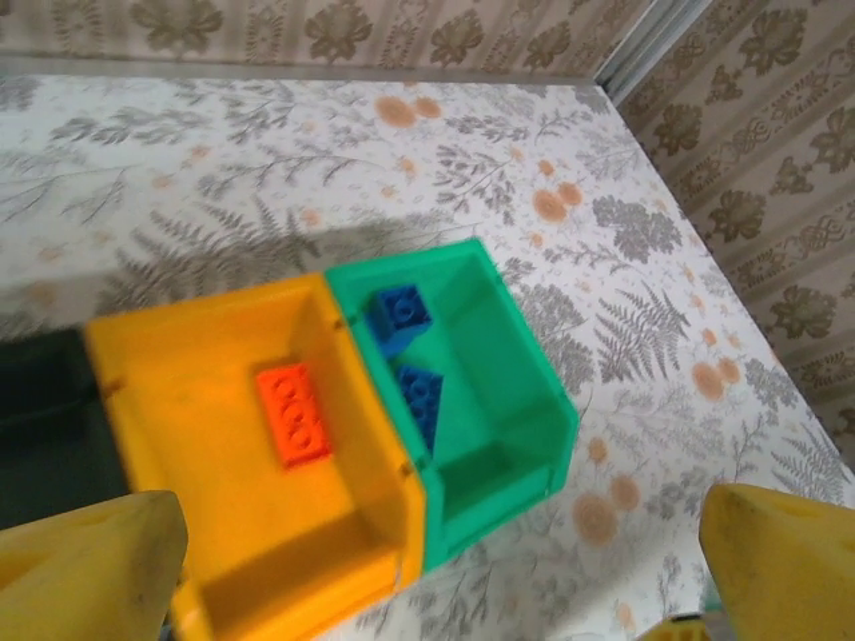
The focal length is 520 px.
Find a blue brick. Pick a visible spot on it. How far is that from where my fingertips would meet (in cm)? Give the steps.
Where the fingertips would meet: pixel (442, 511), depth ~ 9.4 cm
Blue brick: pixel (398, 317), depth ~ 33.9 cm
Ahead = object depth - fingertip depth = 33.9 - 9.4 = 24.5 cm
Right of the fingertips ~ -2.3 cm
Down from the fingertips ~ -3.7 cm
Straight-line distance = sqrt(ahead**2 + right**2 + down**2) = sqrt(24.5**2 + (-2.3)**2 + (-3.7)**2) = 24.9 cm
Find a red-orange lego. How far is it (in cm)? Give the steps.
Pixel: (295, 421)
Edge pixels: (279, 367), (307, 460)
Apparent size = sqrt((307 - 279)**2 + (460 - 367)**2) = 97 px
Physical size ~ 6.1 cm
Depth = focal length * physical size / apparent size = 520 * 6.1 / 97 = 32.7 cm
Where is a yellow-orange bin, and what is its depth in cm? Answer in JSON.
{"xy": [295, 548], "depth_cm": 30.1}
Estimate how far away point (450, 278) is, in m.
0.381
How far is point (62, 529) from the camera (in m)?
0.075
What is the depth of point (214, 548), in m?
0.284
